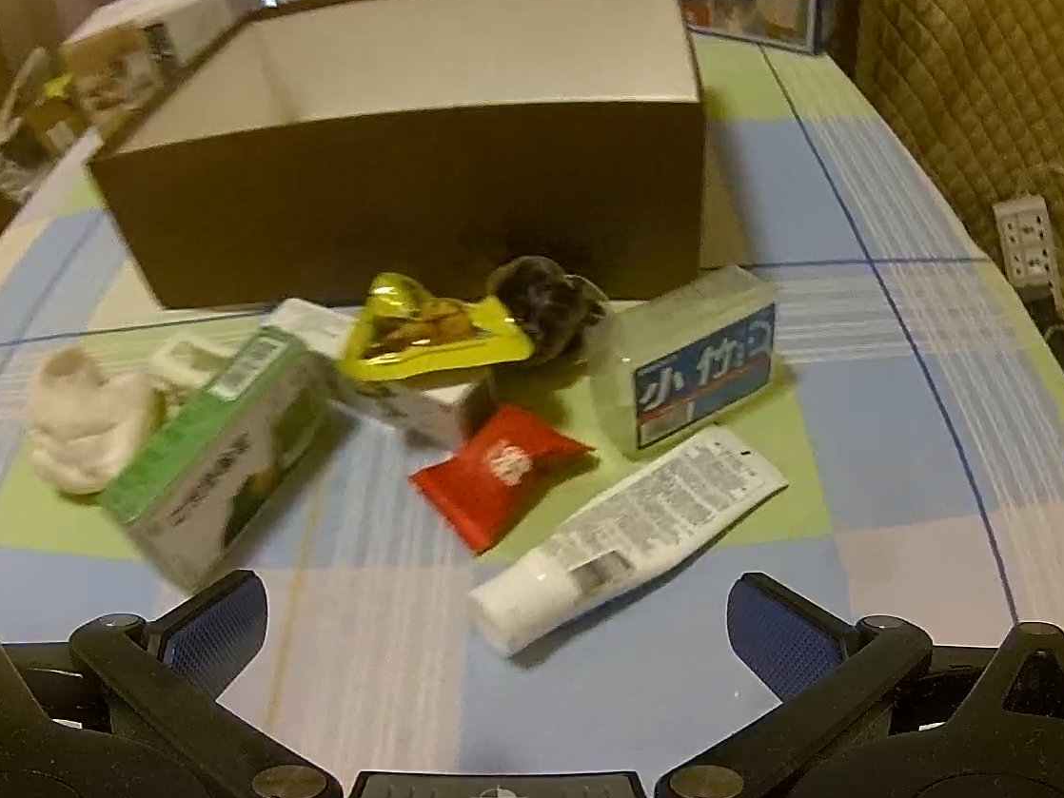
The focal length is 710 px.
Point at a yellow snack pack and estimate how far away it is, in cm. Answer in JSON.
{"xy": [405, 331], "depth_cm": 31.8}
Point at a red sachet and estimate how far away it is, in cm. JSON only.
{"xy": [485, 486], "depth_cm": 29.3}
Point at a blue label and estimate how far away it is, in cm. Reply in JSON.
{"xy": [718, 370], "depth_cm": 29.6}
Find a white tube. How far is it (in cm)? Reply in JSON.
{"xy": [665, 512], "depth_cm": 27.8}
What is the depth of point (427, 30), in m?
0.500
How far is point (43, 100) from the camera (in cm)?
97.2
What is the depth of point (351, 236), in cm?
36.9
